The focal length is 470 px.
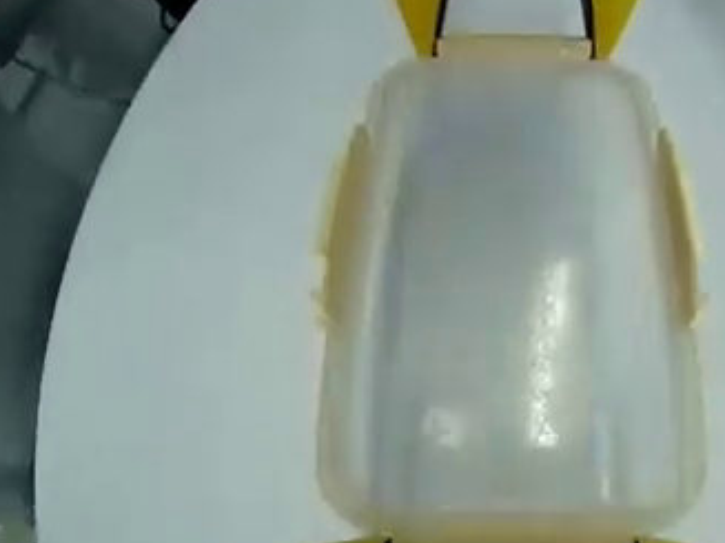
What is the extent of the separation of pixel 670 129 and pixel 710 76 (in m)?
0.091

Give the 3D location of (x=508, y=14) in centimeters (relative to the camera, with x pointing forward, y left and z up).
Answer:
(32.2, -9.9, 20.9)

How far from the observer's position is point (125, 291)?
0.276m

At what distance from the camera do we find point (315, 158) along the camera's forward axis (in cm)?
28.7

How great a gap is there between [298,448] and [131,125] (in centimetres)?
28.1

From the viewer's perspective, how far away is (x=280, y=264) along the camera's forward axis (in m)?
0.263

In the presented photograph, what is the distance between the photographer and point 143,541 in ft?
0.715

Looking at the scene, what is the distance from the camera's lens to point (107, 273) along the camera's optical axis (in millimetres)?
284

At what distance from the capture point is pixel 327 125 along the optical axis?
0.973 ft

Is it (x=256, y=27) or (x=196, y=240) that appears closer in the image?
(x=196, y=240)

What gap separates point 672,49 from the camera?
0.292 meters

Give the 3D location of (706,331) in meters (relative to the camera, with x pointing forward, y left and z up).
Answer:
(0.206, -0.186, -0.029)

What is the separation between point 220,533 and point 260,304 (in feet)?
0.406

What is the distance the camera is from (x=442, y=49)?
0.171 metres

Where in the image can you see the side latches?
(679, 229)

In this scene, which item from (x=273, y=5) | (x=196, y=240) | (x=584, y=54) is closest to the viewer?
(x=584, y=54)

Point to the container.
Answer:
(513, 306)

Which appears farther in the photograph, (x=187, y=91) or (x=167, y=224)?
(x=187, y=91)

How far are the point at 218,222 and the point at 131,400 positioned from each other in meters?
0.116
